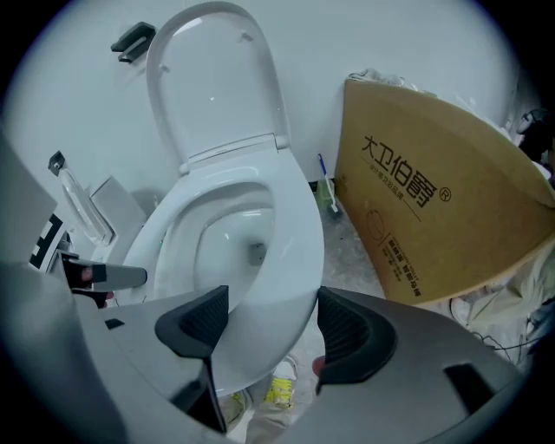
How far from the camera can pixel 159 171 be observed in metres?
0.592

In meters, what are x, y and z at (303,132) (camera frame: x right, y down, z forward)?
(0.143, -0.450, 0.567)

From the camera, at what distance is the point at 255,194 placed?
363mm

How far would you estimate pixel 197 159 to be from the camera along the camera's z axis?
362mm

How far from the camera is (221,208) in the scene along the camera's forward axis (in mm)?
394

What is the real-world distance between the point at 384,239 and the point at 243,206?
0.542 meters

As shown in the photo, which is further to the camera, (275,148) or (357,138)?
(357,138)

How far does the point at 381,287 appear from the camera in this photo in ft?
1.494

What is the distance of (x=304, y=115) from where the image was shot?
1.646 ft

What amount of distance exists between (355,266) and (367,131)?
0.576 meters

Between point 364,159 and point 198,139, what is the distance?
620 mm

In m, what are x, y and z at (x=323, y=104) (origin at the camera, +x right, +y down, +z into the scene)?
(0.223, -0.543, 0.459)

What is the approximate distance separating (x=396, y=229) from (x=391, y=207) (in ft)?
0.250

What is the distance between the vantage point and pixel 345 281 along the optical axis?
20.65 inches

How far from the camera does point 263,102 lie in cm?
30.0

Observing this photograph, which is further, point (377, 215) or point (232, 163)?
point (377, 215)

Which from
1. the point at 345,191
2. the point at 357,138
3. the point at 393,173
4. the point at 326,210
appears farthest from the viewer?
the point at 326,210
